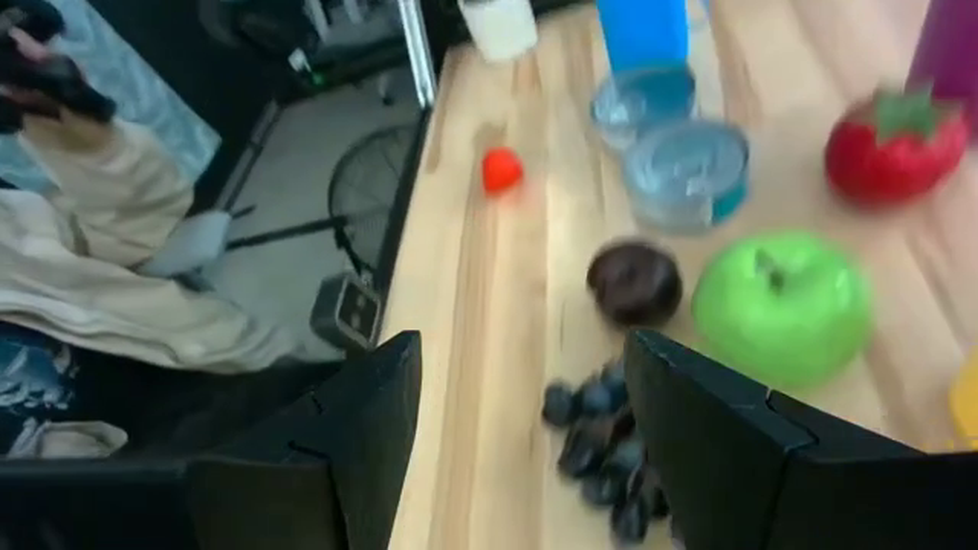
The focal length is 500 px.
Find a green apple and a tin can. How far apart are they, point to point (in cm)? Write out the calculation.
Green apple: pixel (783, 304), depth ≈ 22.6 cm
Tin can: pixel (688, 158), depth ≈ 35.3 cm
Gap in the image plane ≈ 9.6 cm
Depth gap = 35.3 - 22.6 = 12.7 cm
Total distance = √(gap in the image plane² + depth gap²) = √(9.6² + 12.7²) = 15.9 cm
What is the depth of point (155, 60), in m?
2.239
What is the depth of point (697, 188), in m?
0.333
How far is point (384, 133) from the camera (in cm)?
114.7
